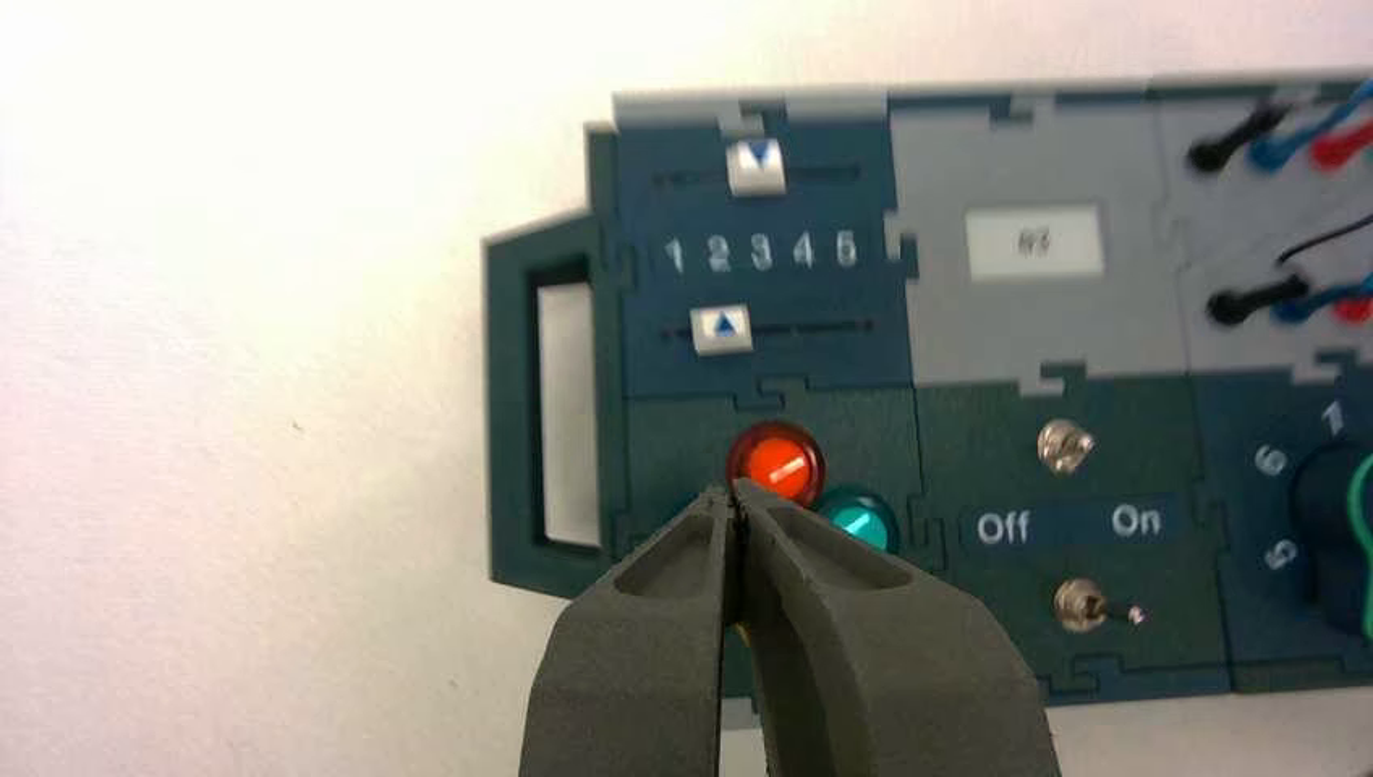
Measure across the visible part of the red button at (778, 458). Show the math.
Real size ~ 3.3 cm
Edge pixels: (734, 442), (825, 475)
Size in the image = sqrt((825 - 734)**2 + (475 - 442)**2) = 97 px
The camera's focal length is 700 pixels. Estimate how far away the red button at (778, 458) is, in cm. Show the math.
Distance = focal length * real size / size in the image = 700 * 3.3 / 97 = 23.8 cm
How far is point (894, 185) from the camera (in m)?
0.253
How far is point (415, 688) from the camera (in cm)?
31.3
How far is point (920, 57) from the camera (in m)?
0.354
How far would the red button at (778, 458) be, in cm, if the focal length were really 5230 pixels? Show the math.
Distance = focal length * real size / size in the image = 5230 * 3.3 / 97 = 177.9 cm
